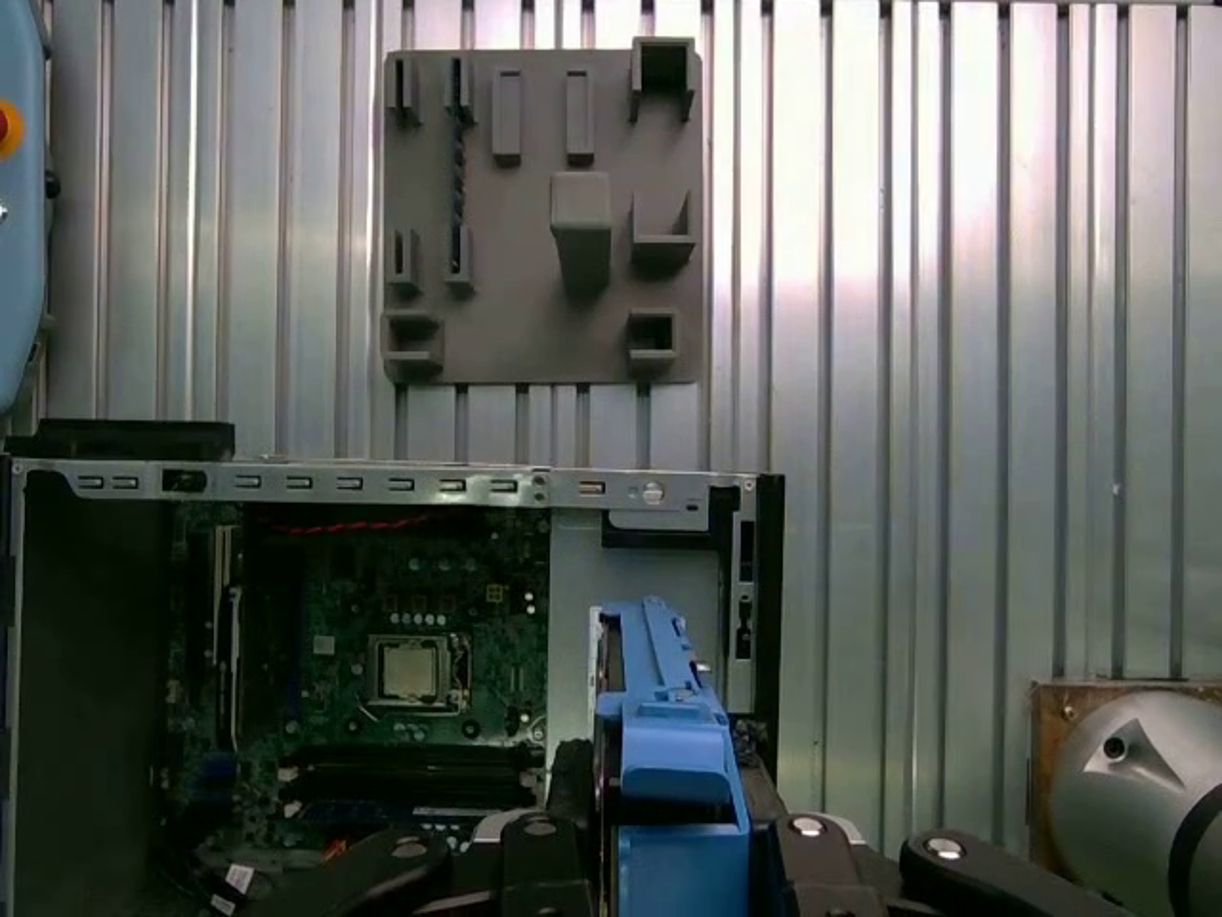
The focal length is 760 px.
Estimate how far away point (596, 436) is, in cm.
49.2
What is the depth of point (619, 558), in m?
0.338
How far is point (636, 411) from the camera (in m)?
0.494
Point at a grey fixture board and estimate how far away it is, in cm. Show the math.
Location: (600, 123)
Edge pixels: (537, 52), (544, 382)
Size in pixels = sqrt((544 - 537)**2 + (382 - 52)**2) = 330 px
True size ~ 21.4 cm
Depth = focal length * true size / size in pixels = 760 * 21.4 / 330 = 49.3 cm
